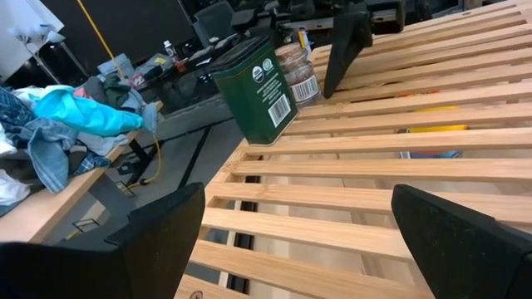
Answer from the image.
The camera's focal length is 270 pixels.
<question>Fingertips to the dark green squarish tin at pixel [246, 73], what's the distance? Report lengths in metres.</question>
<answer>0.141 m</answer>
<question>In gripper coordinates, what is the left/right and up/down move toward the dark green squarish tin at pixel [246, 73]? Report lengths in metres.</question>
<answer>left by 0.028 m, then up by 0.041 m</answer>
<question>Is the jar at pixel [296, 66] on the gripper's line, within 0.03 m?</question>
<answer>nope</answer>
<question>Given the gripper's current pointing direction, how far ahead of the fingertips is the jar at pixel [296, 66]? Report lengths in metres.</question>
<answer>0.182 m</answer>
